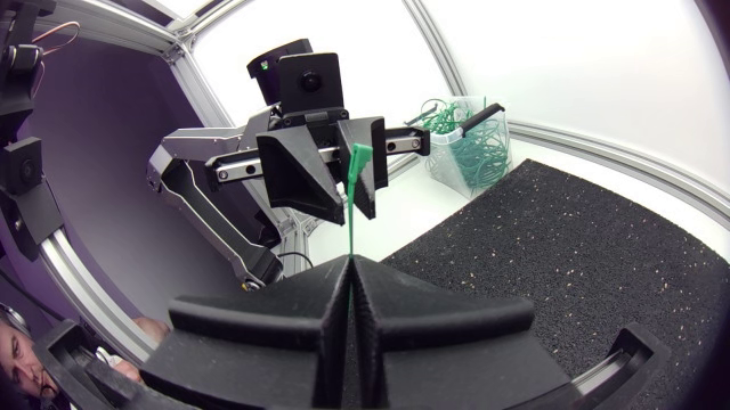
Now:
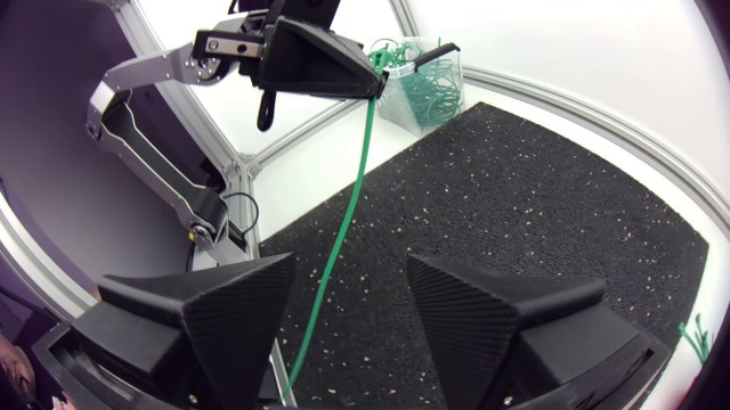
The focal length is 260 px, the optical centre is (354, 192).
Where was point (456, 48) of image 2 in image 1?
[501, 108]
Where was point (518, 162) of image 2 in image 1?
[562, 221]
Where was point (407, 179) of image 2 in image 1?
[457, 244]
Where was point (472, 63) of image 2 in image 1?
[518, 117]
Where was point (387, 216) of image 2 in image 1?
[436, 281]
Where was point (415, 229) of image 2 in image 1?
[462, 294]
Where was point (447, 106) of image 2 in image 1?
[496, 166]
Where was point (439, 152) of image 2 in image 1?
[488, 215]
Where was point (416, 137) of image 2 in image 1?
[467, 199]
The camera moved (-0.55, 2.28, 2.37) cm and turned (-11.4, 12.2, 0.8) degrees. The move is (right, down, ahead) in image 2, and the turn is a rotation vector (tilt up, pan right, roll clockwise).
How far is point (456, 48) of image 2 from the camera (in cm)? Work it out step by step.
In image 1: (501, 108)
Lens distortion: too large to triangulate
Estimated depth: about 41.6 cm
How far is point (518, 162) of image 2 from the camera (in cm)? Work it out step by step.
In image 1: (562, 221)
Lens distortion: too large to triangulate
Estimated depth: about 36.8 cm
